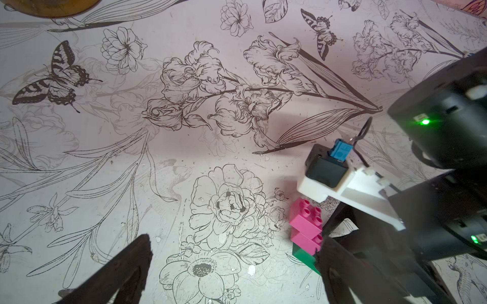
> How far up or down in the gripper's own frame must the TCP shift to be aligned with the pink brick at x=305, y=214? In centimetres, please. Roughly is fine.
7 down
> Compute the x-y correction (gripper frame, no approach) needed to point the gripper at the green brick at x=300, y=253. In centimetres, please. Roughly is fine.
8 to the right, 12 down
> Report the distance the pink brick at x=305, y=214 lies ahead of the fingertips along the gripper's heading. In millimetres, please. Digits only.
82
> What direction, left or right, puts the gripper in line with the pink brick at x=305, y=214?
right
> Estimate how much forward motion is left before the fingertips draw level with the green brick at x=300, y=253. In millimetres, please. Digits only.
74
